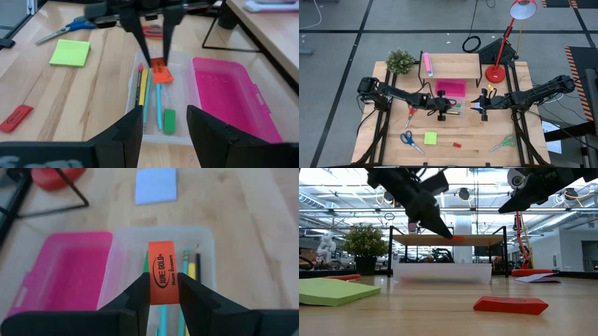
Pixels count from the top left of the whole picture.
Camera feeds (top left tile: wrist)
depth from camera for the pencils at (140,91)
31.5 centimetres
what depth is the point at (256,15) at
29.2 centimetres
Estimate the distance between the camera and the point at (102,107).
29.0 centimetres
please estimate depth for the point at (216,95)
34.4 centimetres
Calculate the distance from the point at (256,15) to the pencils at (140,91).
27.3 centimetres
